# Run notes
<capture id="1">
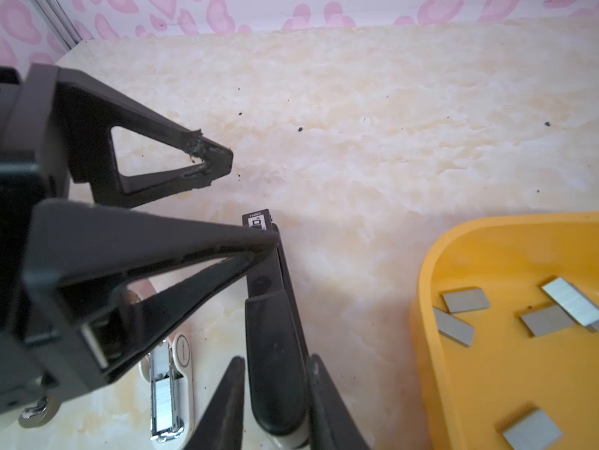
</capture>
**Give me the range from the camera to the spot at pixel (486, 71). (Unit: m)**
The depth is 0.328 m.

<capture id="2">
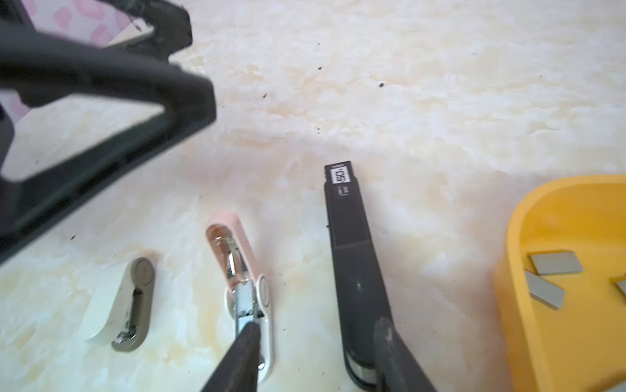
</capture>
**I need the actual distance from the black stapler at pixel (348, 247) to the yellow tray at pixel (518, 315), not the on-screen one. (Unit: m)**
Looks like 0.089 m.

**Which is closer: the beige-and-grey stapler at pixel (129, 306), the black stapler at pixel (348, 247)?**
Should be the black stapler.

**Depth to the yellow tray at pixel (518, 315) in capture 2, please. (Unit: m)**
Somewhere near 0.134 m.

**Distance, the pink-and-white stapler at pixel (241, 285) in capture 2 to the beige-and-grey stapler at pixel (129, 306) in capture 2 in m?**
Best guess: 0.096 m.

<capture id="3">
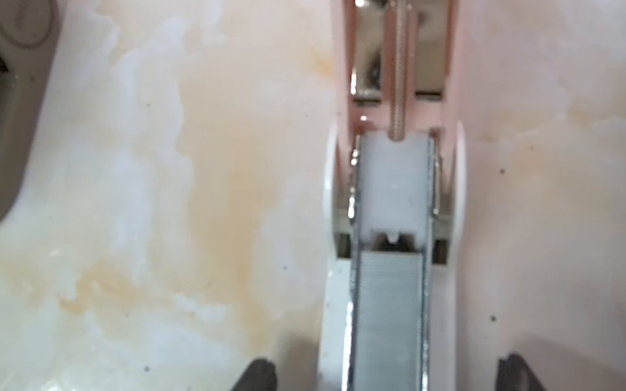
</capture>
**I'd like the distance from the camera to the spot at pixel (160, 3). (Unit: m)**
That's 0.134 m.

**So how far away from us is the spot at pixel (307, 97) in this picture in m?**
About 0.121 m.

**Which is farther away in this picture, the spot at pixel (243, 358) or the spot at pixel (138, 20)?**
The spot at pixel (138, 20) is further away.

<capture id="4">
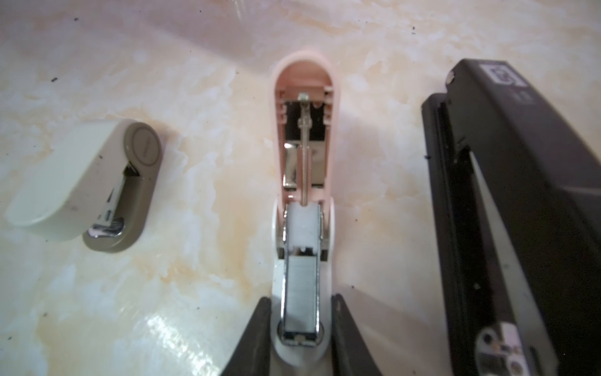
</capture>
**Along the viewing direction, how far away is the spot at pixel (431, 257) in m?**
The camera is 0.105 m from the spot at pixel (431, 257).

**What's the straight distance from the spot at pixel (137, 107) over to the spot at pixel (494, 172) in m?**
Just about 0.210 m.

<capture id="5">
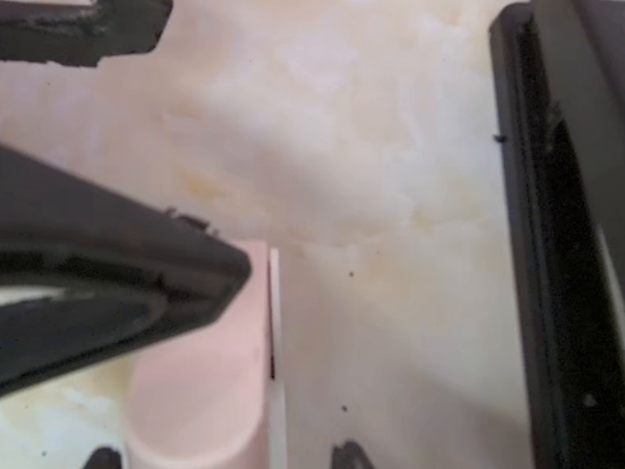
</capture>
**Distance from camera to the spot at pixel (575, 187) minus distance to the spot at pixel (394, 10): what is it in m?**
Around -0.030 m, I think.

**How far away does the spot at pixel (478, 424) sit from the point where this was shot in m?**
I'd estimate 0.143 m.

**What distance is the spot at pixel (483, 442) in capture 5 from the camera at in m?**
0.142 m from the camera.

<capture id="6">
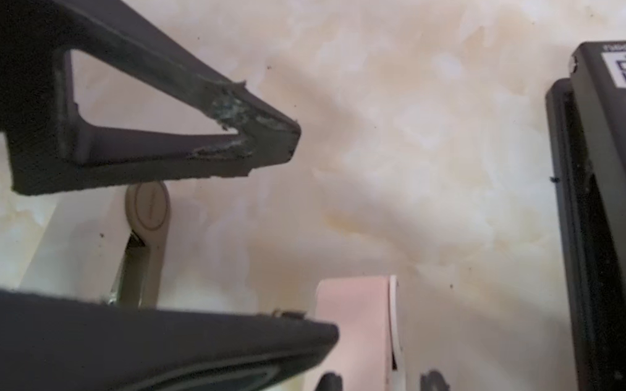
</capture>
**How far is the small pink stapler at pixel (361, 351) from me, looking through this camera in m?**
It's about 0.118 m away.

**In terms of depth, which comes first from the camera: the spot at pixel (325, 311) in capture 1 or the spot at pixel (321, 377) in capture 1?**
It's the spot at pixel (321, 377) in capture 1.

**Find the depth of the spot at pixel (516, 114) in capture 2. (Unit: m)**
0.259 m from the camera.

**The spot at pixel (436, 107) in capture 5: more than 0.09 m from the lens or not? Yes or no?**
yes

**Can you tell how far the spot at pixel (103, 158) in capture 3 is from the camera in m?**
Maybe 0.127 m.

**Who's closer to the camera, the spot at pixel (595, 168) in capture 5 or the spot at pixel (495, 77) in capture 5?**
The spot at pixel (595, 168) in capture 5.

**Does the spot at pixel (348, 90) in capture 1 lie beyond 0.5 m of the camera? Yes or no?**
no

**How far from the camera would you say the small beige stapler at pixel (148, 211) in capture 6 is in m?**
The small beige stapler at pixel (148, 211) in capture 6 sits about 0.182 m away.

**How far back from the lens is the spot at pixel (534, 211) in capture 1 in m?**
0.230 m, roughly.

